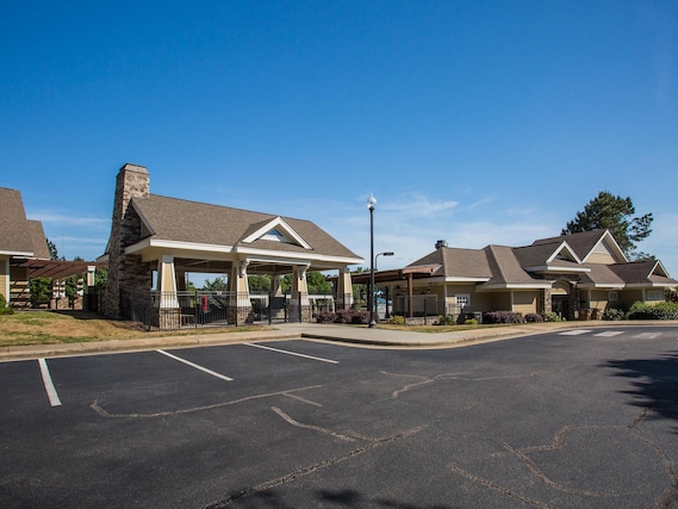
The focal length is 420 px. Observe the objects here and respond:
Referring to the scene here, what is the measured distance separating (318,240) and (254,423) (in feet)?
78.9

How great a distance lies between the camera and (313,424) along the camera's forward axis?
556 cm

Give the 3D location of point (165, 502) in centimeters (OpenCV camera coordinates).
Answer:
(-147, 209, 356)

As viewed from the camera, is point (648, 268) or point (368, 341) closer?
point (368, 341)

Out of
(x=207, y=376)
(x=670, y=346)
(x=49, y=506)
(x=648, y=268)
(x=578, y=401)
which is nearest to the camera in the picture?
(x=49, y=506)

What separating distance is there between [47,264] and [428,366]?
913 inches

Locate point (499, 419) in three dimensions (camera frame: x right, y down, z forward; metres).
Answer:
(2.19, 2.24, 5.78)

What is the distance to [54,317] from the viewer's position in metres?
18.6

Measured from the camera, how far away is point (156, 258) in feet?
74.1

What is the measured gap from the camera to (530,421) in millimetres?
5674

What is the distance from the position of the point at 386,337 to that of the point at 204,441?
10868mm

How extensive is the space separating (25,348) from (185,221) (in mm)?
12728

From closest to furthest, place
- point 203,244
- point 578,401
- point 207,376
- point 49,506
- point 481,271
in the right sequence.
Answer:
point 49,506 → point 578,401 → point 207,376 → point 203,244 → point 481,271

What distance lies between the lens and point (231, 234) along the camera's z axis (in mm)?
24644

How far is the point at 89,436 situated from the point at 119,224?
21.9m

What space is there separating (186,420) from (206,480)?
6.70ft

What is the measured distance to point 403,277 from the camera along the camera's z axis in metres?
28.8

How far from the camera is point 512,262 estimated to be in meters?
34.5

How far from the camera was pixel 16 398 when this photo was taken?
6911 mm

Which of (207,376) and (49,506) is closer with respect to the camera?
(49,506)

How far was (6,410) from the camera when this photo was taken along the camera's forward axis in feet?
20.4

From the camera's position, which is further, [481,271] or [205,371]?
[481,271]

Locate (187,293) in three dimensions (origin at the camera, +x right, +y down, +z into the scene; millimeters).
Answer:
(-7442, 1943, 20790)
